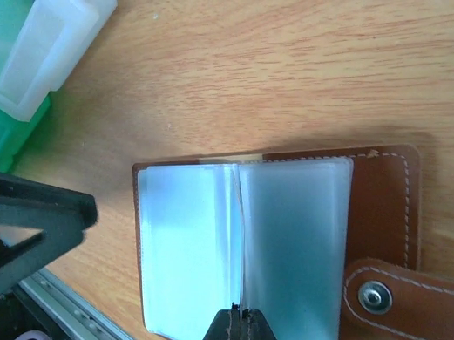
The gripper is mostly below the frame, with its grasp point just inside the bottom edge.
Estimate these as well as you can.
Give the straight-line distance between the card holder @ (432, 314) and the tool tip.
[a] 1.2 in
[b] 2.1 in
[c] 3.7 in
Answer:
b
